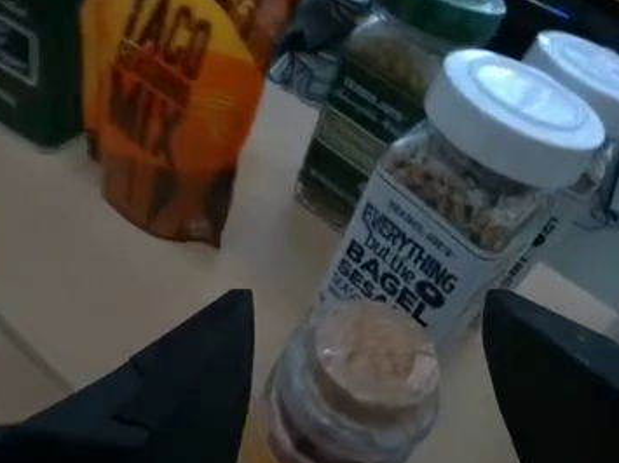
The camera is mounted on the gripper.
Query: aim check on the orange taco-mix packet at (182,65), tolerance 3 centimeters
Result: No.
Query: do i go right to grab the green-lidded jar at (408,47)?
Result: Yes.
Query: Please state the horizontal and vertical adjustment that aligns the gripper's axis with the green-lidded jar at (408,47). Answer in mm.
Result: Move 20 millimeters right and 42 millimeters up.
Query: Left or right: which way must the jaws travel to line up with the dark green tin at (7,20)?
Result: Pretty sure it's left.
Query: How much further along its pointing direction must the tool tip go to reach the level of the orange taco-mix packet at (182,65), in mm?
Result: 79 millimeters forward.
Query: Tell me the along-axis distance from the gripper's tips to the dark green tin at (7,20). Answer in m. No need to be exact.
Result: I'd say 0.11 meters.
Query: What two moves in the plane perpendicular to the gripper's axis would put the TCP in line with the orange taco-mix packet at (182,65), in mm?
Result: It's 51 millimeters left and 38 millimeters up.
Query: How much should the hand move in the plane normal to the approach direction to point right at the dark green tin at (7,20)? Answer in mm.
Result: The gripper should go 120 millimeters left and 51 millimeters up.
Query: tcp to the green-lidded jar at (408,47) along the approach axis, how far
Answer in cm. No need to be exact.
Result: 10 centimeters or so.
